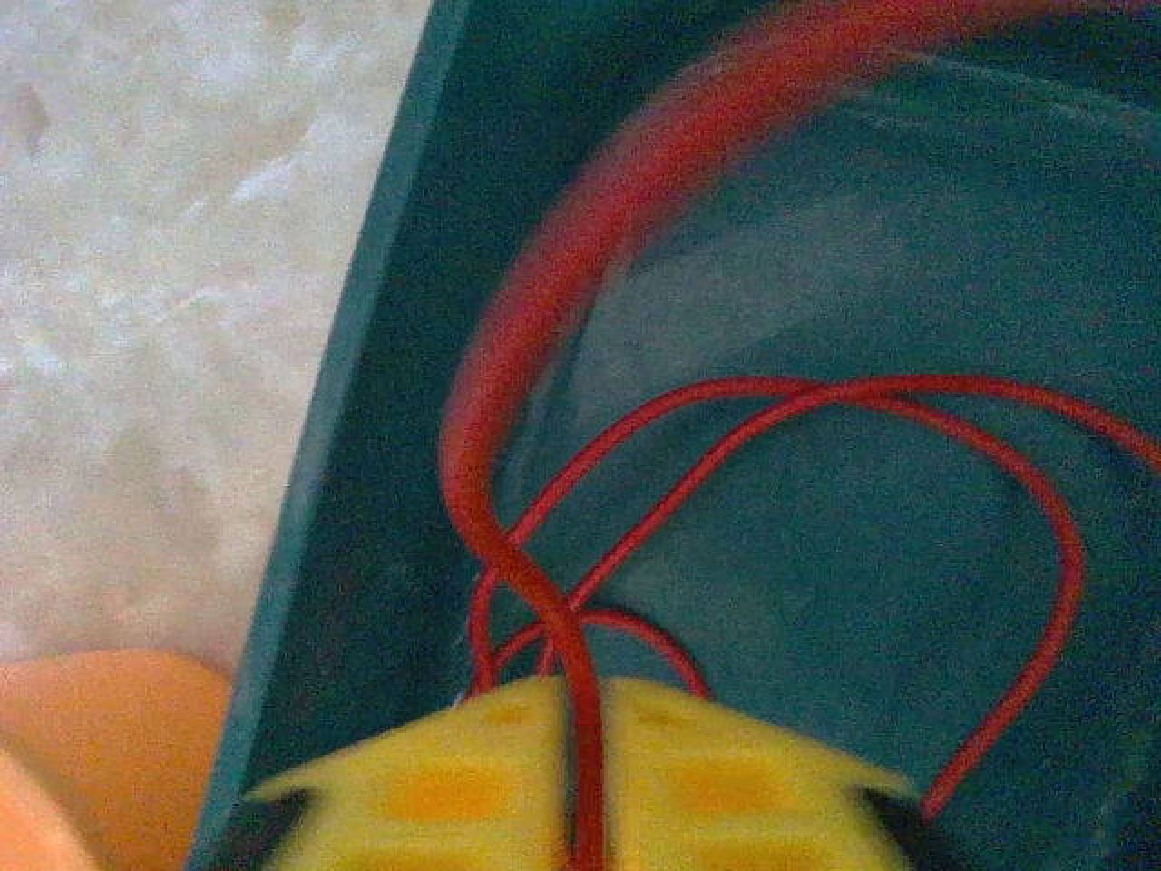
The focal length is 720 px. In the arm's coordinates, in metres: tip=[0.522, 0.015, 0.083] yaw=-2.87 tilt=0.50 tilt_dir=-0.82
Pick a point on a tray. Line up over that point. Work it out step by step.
Tray: at (363, 400)
Where the gripper would land: (654, 600)
Offset right in the picture ~ -0.035 m
Offset up in the picture ~ 0.042 m
Picture right, in the arm's axes = (cos(yaw), sin(yaw)) = (cos(-2.87), sin(-2.87)) = (-0.963, -0.268)
Picture up, in the arm's axes = (-sin(yaw), cos(yaw)) = (0.268, -0.963)
Move = offset right * picture right + offset up * picture up = -0.035 * (-0.963, -0.268) + 0.042 * (0.268, -0.963) = (0.045, -0.031) m
Goal = tip + move = (0.522, 0.015) + (0.045, -0.031) = (0.567, -0.016) m
Distance to move = sqrt(0.045**2 + (-0.031)**2) = 0.055 m
Lined up before the move (within 0.02 m)? 0.055 >= 0.02, so no
